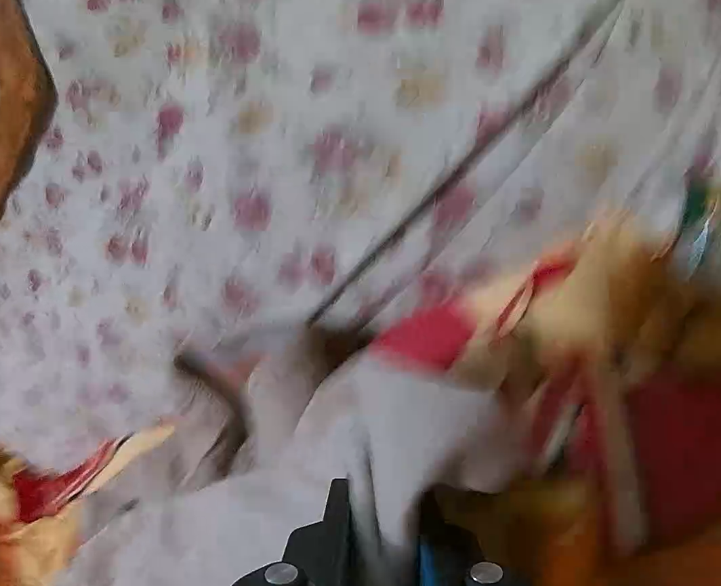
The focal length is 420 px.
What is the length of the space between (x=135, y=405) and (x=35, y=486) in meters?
0.424

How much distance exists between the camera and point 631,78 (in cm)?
16.1

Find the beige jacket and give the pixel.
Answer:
(403,428)

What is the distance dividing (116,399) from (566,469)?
39.6 centimetres

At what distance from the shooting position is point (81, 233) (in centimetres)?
31.1

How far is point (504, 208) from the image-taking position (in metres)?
0.210

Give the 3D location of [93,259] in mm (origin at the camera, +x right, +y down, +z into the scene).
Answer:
(-232, -42, 313)

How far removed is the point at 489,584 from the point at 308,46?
0.868 feet

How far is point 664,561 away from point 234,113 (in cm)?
31.3

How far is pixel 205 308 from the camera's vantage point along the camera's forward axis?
282 mm

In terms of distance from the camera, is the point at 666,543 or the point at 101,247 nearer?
the point at 666,543

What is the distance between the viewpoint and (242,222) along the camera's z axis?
25.5cm

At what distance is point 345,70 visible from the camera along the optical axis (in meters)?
0.214

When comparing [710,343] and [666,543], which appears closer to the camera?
[666,543]

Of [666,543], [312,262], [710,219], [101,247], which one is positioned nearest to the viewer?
[666,543]

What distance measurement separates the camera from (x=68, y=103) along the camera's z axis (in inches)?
10.20

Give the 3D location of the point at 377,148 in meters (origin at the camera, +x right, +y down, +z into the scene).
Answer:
(0.009, -0.079, 0.218)

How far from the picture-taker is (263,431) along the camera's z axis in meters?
0.207
